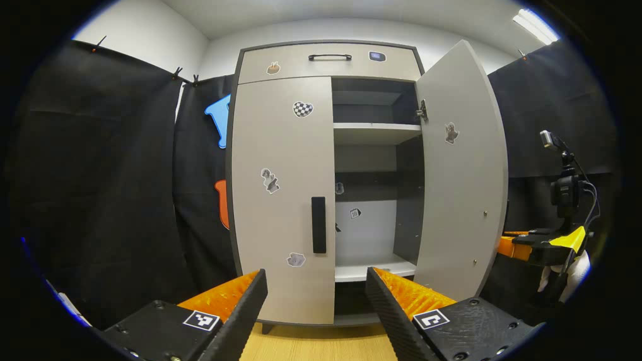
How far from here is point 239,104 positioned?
419 millimetres

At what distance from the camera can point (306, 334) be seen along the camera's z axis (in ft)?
1.450

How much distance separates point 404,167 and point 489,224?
42.5 centimetres

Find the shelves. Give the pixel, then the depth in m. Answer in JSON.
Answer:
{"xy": [374, 134], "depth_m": 0.493}

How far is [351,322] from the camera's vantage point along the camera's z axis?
1.441ft

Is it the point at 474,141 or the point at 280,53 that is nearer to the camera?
the point at 474,141

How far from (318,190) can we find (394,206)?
0.386 m

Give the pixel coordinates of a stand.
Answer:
(564, 191)

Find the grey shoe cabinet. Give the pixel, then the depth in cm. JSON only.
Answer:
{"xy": [329, 58], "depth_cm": 42.4}

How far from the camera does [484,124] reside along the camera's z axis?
0.207 metres

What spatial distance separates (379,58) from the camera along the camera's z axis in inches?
16.80

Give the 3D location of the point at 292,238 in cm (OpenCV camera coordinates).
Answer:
(-6.3, 14.3, 42.2)

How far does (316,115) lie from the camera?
0.423 m

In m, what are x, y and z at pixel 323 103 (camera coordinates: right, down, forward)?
(0.005, -0.196, 0.423)

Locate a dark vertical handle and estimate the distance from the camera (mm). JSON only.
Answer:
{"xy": [318, 224], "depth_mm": 410}

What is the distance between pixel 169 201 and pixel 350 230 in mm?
801

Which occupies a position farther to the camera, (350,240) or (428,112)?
(350,240)

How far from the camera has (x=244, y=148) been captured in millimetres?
419

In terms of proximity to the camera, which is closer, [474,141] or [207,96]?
[474,141]

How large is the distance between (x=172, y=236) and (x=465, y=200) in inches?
41.45

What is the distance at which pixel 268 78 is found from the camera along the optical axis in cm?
42.0
